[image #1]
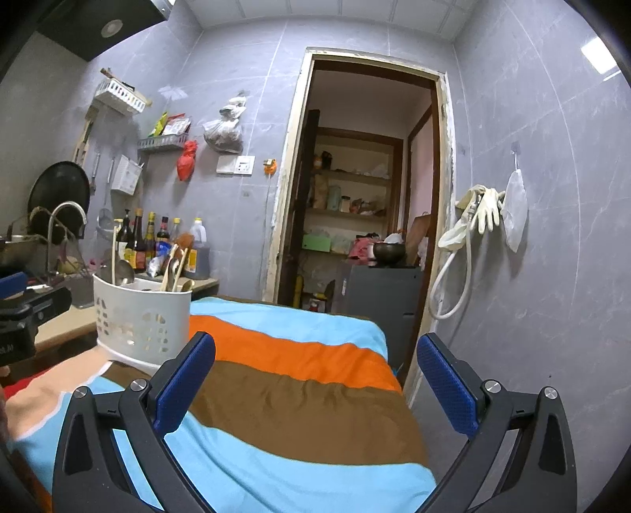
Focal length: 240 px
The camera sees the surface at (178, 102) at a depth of 949 mm.
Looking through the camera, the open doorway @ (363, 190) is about 2270 mm away.
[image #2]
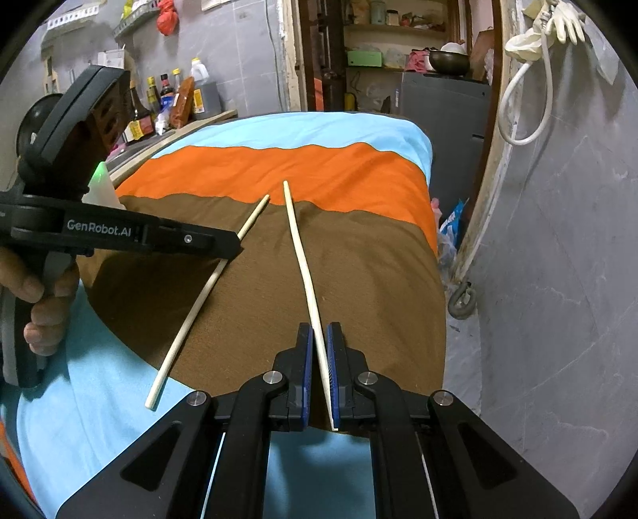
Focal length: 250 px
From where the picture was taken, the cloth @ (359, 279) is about 149 mm away.
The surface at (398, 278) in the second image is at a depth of 152 mm.
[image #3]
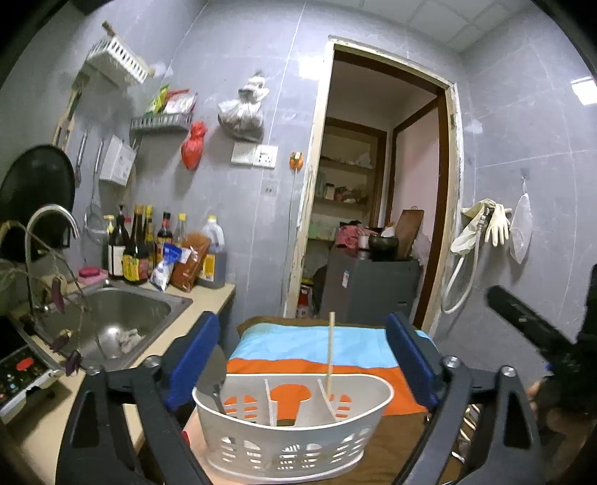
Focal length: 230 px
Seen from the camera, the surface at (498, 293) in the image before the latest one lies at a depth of 740 mm.
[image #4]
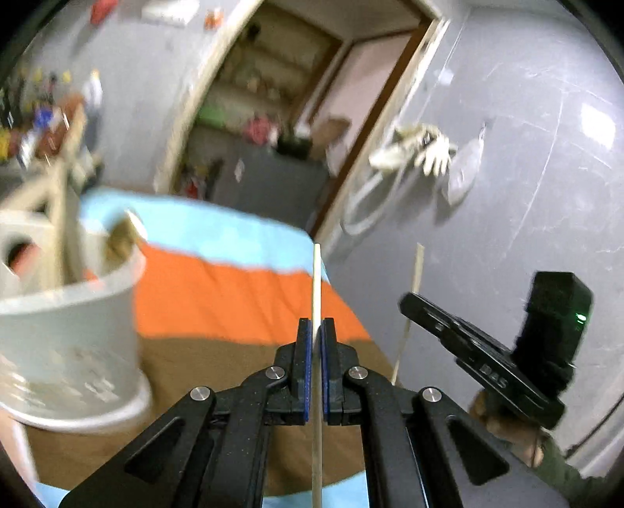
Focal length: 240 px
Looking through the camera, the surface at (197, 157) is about 1684 mm away.
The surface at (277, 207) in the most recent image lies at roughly 1286 mm from the camera.
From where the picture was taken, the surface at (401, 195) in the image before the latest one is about 1778 mm away.
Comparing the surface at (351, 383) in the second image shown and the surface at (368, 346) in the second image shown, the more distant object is the surface at (368, 346) in the second image shown.
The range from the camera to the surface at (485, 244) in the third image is 807 mm.
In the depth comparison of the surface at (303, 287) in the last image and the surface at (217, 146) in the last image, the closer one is the surface at (303, 287) in the last image.
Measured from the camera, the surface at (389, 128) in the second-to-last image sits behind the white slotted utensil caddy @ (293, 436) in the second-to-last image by 1861 mm.
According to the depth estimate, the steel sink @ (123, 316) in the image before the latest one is 553 mm from the camera.
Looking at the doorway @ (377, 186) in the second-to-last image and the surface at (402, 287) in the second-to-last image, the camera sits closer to the surface at (402, 287) in the second-to-last image.
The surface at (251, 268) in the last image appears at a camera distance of 370 mm.
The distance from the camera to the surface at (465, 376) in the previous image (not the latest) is 60 mm.
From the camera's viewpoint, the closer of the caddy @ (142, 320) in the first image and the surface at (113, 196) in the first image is the caddy @ (142, 320) in the first image.
